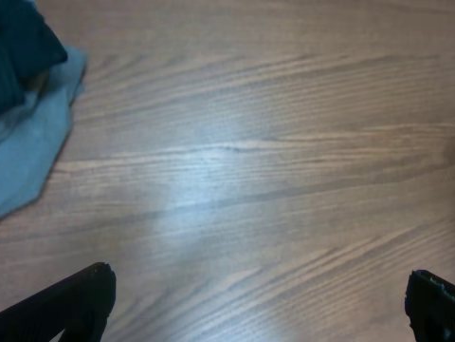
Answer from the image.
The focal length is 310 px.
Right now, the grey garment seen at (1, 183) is 29 cm from the gripper tips.
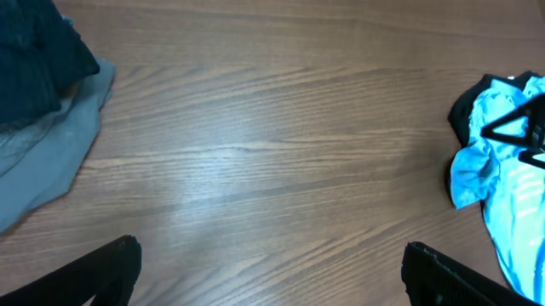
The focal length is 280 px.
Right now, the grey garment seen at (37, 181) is 29 cm from the gripper tips.
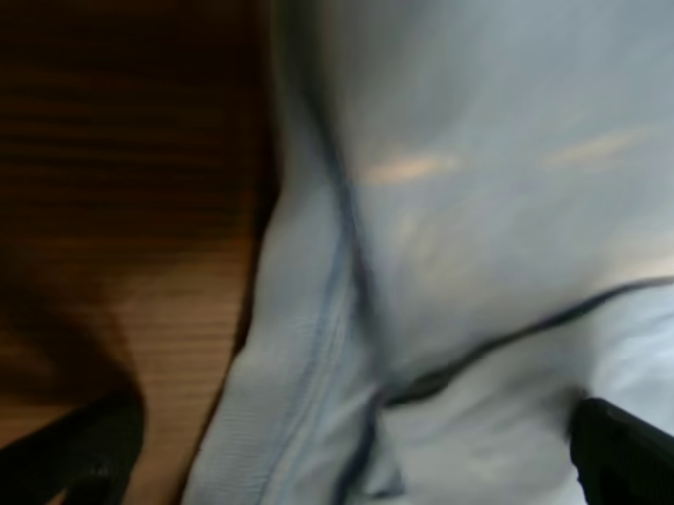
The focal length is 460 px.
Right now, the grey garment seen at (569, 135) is 7 cm from the gripper tips.
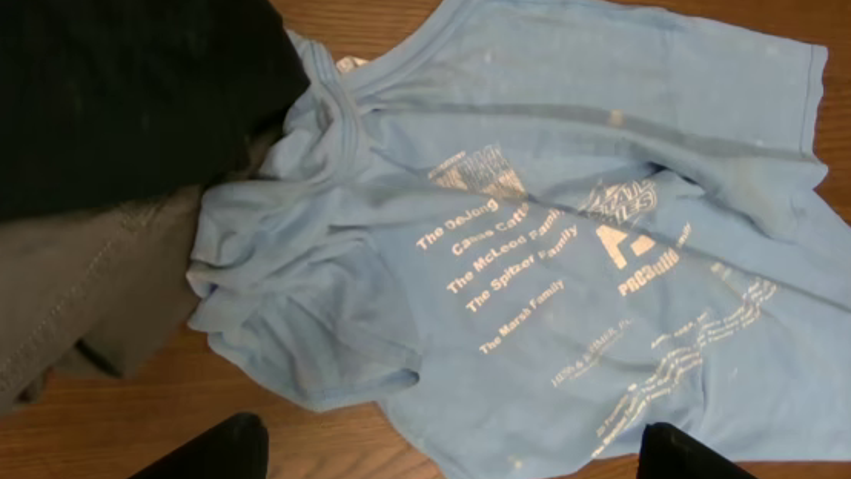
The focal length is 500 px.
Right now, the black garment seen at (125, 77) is 20 cm from the gripper tips.
